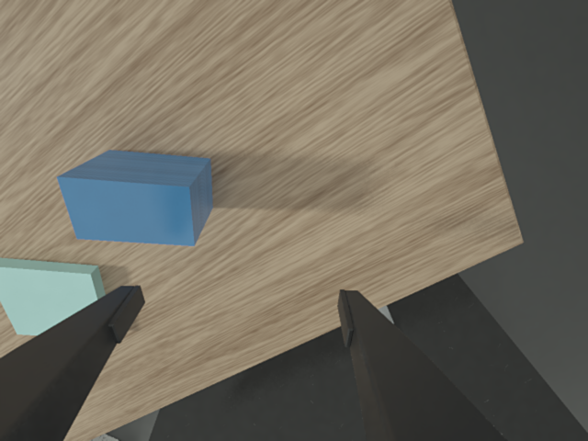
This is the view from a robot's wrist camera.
1. Follow the gripper's pointing line: does it get within 3 centimetres of the block near x=139, y=197?
No
2. I need to point straight at the spot at pixel x=56, y=108. How much left/right, how much up/down? [centimetres] Count left and up as positive.
9.5, 6.4
3. Distance from the jaw tips to the block near x=139, y=197 along the approach axis? [centimetres]
2.4
4. How far does the hand have to reach forward to get level with the tile near x=46, y=292? [centimetres]
5.5
5. sideways offset the tile near x=46, y=292 vs gripper
[centimetres] Use signs: + is left.
14.1
6. If the end effector travels 3 centimetres straight along where it's pointed, does it stop short of the spot at pixel x=343, y=268?
Yes
7. Please tell me how far I should go up or down in the gripper's frame to center on the spot at pixel x=255, y=76. [centimetres] Use signs: + is up.
7.8
8. Say whether the spot at pixel x=343, y=268 is left of the gripper.
No
